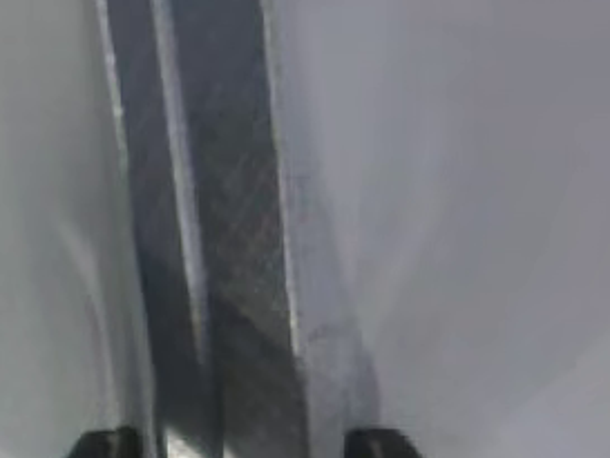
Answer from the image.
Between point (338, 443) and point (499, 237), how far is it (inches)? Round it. 1 inch
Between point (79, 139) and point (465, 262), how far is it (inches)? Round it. 2 inches
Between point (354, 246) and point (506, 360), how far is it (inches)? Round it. 1 inch
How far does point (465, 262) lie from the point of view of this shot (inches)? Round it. 5 inches
